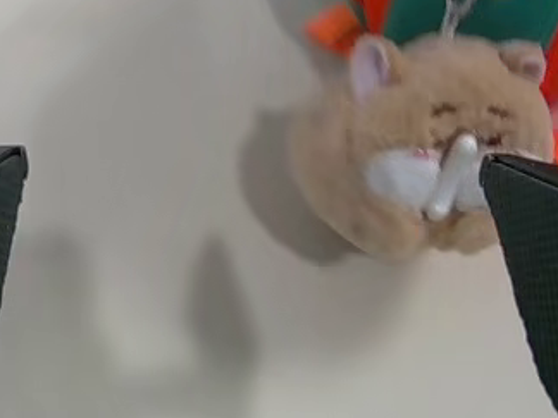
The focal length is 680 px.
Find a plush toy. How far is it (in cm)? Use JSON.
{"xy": [390, 145], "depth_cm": 16.8}
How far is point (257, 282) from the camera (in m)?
0.231
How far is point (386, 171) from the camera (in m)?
0.170
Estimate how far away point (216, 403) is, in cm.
21.0
